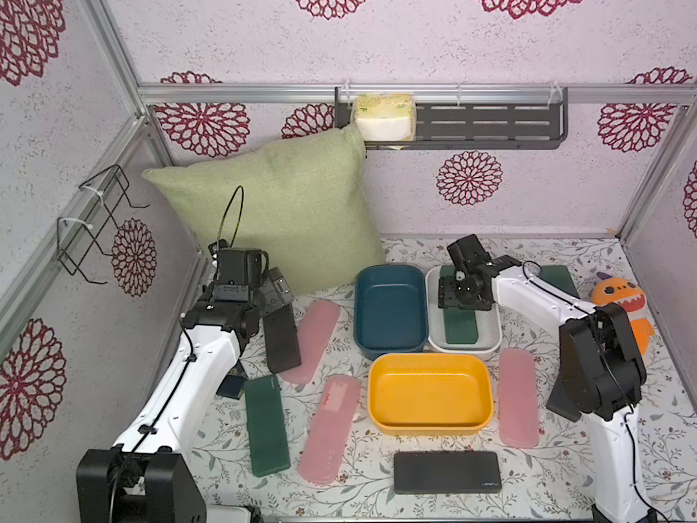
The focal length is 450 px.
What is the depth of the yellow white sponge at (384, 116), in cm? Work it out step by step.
Edges: (355, 116), (413, 116)
Physical size ≈ 12.2 cm
Apparent size = 413 - 355 = 58 px
Distance = focal length * physical size / apparent size = 450 * 12.2 / 58 = 94.7 cm
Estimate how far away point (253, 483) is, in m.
0.830
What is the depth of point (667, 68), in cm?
94.0
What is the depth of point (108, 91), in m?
0.884
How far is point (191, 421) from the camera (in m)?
0.472
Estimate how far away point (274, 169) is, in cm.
87.4
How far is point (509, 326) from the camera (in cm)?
105.7
